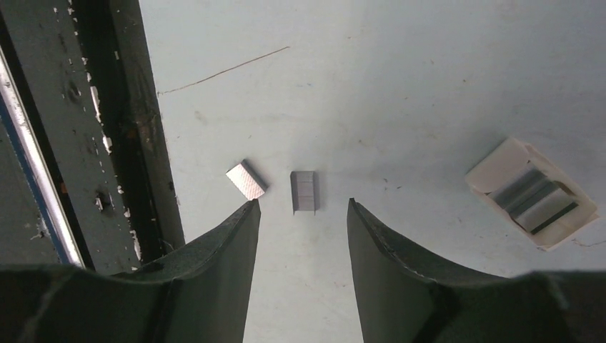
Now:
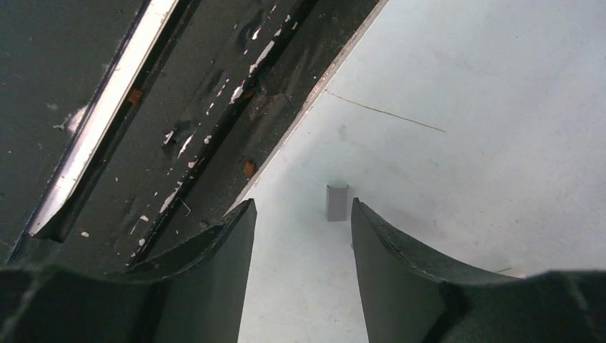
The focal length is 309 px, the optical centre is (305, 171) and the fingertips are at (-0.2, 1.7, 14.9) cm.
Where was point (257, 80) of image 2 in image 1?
[123, 119]
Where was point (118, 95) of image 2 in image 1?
[52, 194]
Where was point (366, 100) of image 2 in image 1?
[194, 76]
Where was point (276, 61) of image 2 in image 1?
[129, 93]
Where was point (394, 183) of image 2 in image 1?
[284, 130]
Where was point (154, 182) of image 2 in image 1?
[118, 240]
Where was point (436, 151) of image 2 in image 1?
[297, 71]
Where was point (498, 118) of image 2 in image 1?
out of view
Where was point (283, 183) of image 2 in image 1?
[196, 189]
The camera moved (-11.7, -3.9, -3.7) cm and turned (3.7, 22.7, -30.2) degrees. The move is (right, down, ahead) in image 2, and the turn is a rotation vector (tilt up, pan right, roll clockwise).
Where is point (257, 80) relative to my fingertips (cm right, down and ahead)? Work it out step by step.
In image 1: (123, 119)
Lens distortion: small
Corrected for the turn = (123, 119) rotated by (-3.7, -22.7, 30.2) degrees = (-15, -29)
Disparity in x = -15 - 257 = -272 px
Pixels from centre = -15 - 305 = -320 px
Depth = (focal length · move right - pixels from centre · move ahead) / disparity = (309 · (-11.7) - (-320) · (-3.7)) / (-272) = (-3615.3 - 1184) / (-272) = -4799.3 / (-272) = 17.6 cm
Right of the camera = (x - centre x) · depth / focal length = (257 - 305) · 17.6 / 309 = -2.7 cm
Down from the camera = (y - centre y) · depth / focal length = (80 - 171) · 17.6 / 309 = -5.2 cm
From the fingertips = (right, down, depth) - fingertips = (-2.7, -5.2, 17.6) - (-0.2, 1.7, 14.9) = (-2.5, -6.9, 2.7) cm
Is that point where the fingertips would close? no
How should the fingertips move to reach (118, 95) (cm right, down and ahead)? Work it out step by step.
In image 1: (52, 194)
Lens distortion: small
Corrected for the turn = (52, 194) rotated by (-3.7, -22.7, 30.2) degrees = (-224, -21)
Disparity in x = -224 - 118 = -342 px
Pixels from centre = -224 - 305 = -529 px
Depth = (focal length · move right - pixels from centre · move ahead) / disparity = (309 · (-11.7) - (-529) · (-3.7)) / (-342) = (-3615.3 - 1957.3) / (-342) = -5572.6 / (-342) = 16.3 cm
Right of the camera ≈ -10.0 cm
Down from the camera ≈ -4.1 cm
From the fingertips = (right, down, depth) - fingertips = (-10.0, -4.1, 16.3) - (-0.2, 1.7, 14.9) = (-9.8, -5.8, 1.4) cm
Is that point where the fingertips would close? no
